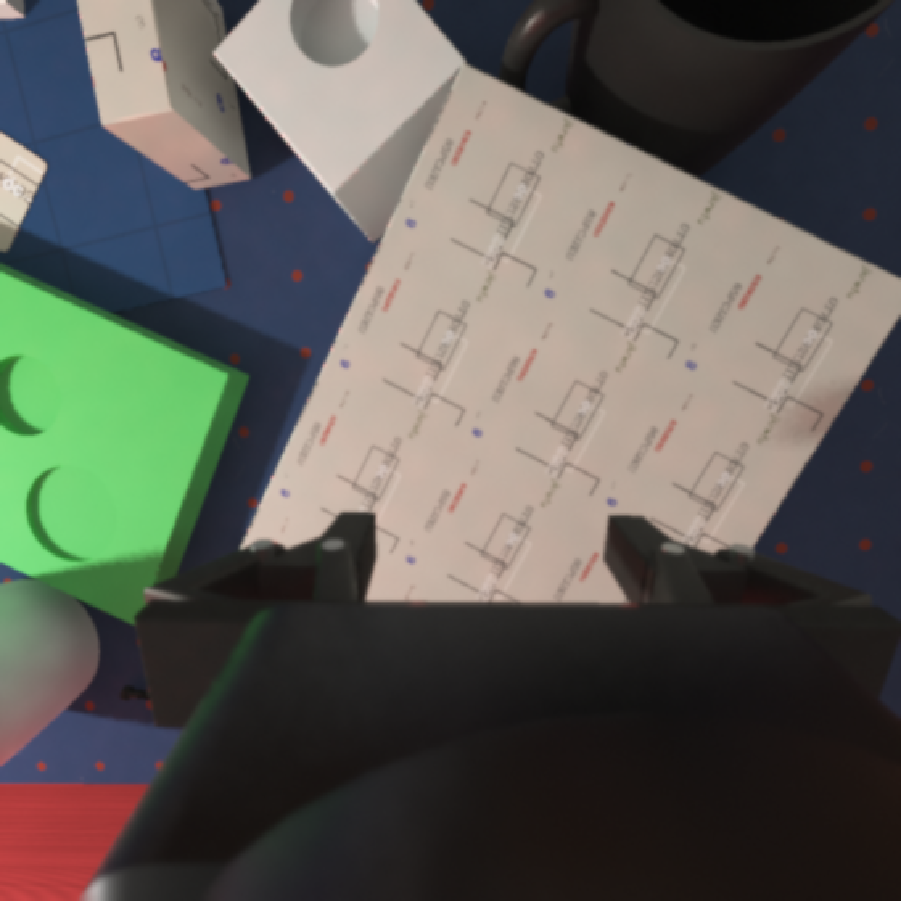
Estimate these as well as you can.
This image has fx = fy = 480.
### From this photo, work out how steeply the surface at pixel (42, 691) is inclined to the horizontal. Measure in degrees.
approximately 84°

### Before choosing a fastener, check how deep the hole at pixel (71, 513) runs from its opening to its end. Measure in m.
approximately 0.003 m

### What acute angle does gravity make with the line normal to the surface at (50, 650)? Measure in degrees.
approximately 84°

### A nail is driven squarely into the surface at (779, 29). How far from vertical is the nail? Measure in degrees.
approximately 86°

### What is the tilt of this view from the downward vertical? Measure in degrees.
approximately 8°

